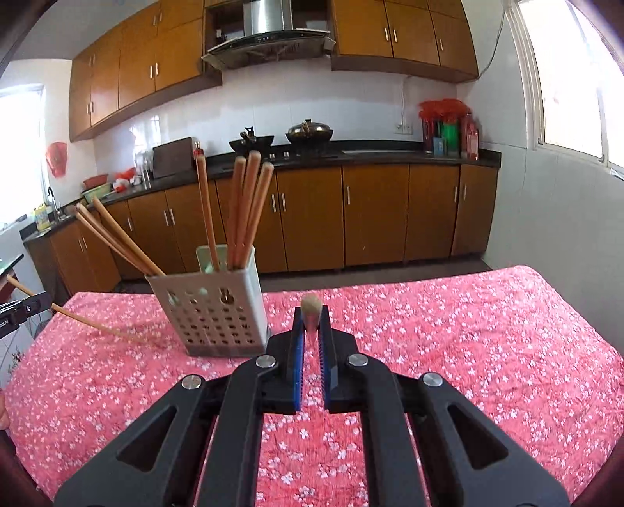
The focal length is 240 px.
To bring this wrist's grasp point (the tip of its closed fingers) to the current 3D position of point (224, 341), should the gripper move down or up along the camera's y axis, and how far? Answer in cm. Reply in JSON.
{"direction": "down", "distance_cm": 8.1}

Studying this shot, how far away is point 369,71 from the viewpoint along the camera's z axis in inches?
59.33

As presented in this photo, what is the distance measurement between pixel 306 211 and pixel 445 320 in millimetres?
1195

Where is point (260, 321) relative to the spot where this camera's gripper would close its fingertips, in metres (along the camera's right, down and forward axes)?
(-0.065, 0.048, 0.158)

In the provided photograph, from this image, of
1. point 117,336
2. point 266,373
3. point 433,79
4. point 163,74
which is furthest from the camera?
point 433,79

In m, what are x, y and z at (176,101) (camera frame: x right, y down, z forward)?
(-1.185, -1.343, 1.561)

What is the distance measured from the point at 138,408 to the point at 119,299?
1.078 ft

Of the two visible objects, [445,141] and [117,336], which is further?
[445,141]

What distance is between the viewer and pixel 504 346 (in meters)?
0.26

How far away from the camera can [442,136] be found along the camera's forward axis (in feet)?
5.08

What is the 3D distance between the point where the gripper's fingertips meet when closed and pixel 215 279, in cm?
15.2

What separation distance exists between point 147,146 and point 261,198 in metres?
2.37

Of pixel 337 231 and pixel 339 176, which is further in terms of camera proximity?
pixel 337 231

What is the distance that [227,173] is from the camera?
1.32m

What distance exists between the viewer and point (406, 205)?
1.43m

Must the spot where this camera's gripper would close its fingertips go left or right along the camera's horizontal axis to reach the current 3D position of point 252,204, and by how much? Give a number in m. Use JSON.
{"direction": "left", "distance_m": 0.047}

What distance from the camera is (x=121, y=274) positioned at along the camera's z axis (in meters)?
1.67

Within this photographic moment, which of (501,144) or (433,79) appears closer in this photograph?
(501,144)

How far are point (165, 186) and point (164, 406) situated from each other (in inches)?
65.47

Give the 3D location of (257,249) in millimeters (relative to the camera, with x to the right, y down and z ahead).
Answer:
(-353, -28, 1559)

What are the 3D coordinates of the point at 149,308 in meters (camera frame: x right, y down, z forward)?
(-0.327, 0.112, 0.400)

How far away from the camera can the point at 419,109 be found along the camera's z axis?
64.21 inches

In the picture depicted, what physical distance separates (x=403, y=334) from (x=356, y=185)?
3.878 ft

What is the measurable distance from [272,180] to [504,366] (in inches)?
53.77

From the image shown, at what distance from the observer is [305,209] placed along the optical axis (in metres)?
1.44

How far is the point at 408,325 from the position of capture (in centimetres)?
33.7

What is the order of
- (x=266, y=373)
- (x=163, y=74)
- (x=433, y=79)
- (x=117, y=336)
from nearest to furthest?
(x=266, y=373) → (x=117, y=336) → (x=163, y=74) → (x=433, y=79)
